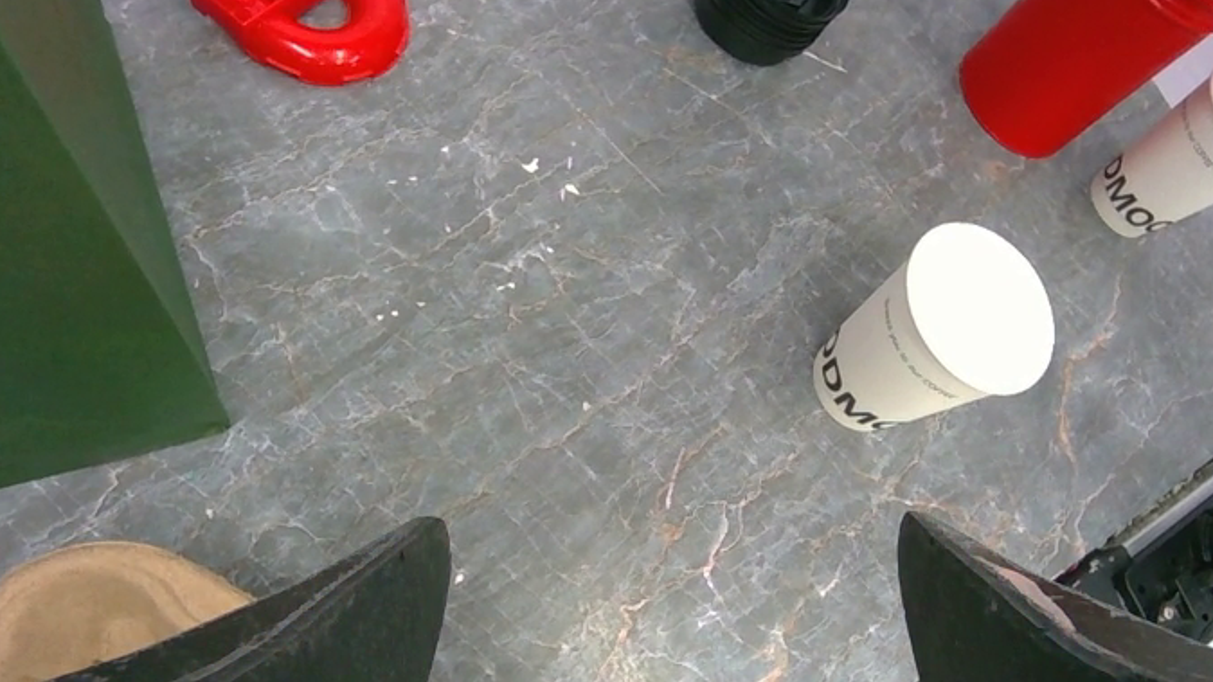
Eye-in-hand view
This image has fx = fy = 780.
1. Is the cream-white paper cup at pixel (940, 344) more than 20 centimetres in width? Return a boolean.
False
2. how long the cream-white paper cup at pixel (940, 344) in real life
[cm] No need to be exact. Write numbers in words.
Twelve centimetres.
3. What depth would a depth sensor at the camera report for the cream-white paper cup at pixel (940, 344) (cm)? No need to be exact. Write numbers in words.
Thirty-six centimetres.
